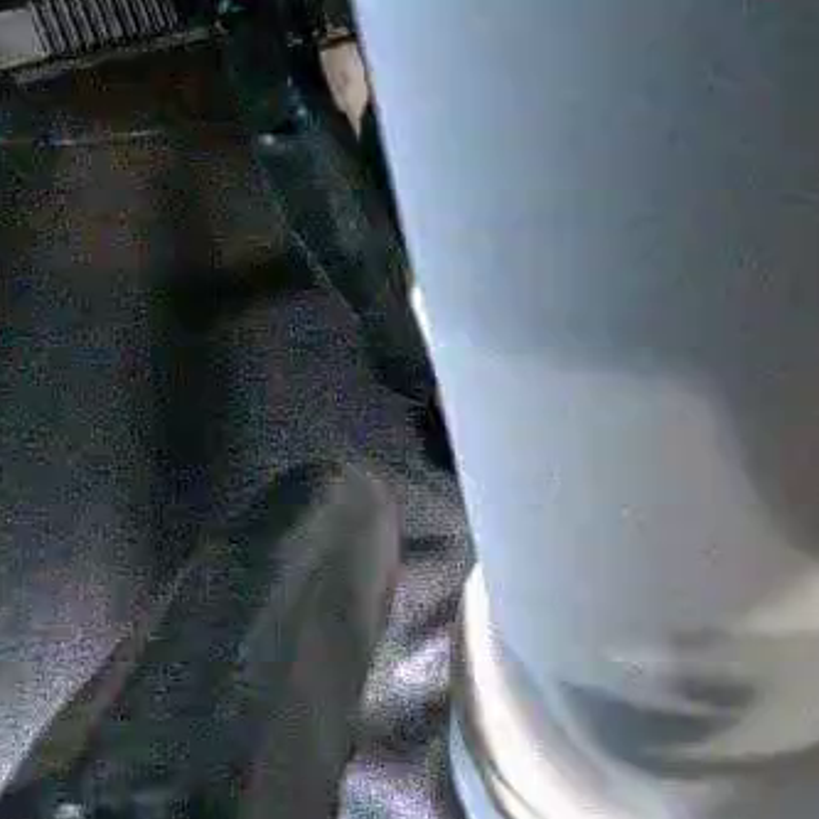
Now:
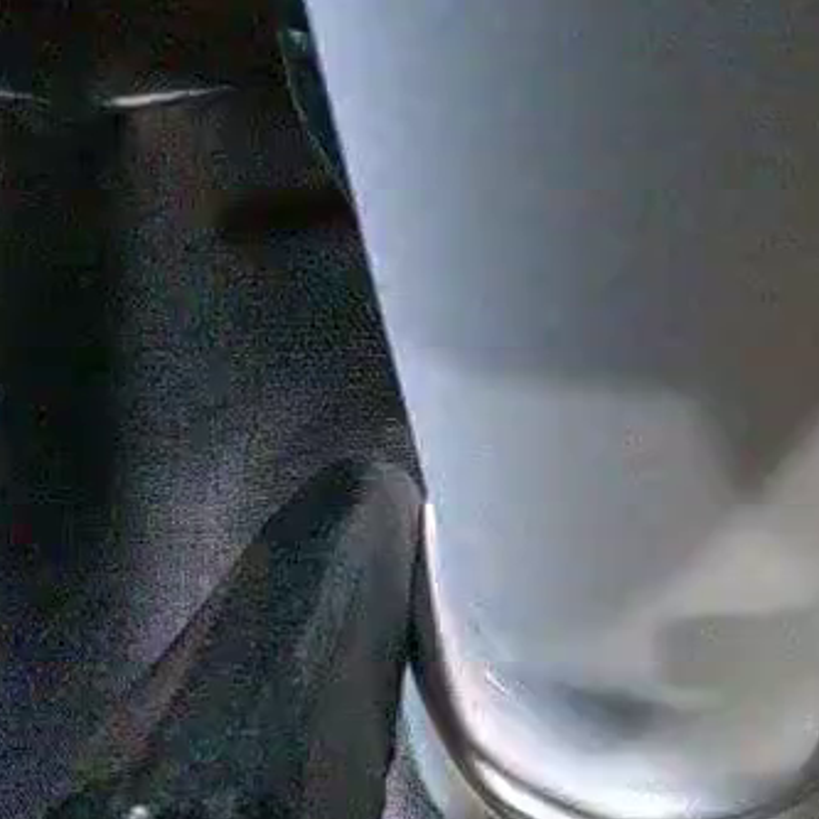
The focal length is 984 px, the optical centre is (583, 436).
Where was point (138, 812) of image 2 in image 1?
on the gripper
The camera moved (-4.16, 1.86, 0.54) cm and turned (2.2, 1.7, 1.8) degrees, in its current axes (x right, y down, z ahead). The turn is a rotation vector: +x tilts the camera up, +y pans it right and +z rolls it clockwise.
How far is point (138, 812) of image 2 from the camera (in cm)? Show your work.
In image 1: it moves with the camera, so can't triangulate
Depth ≈ 5.9 cm
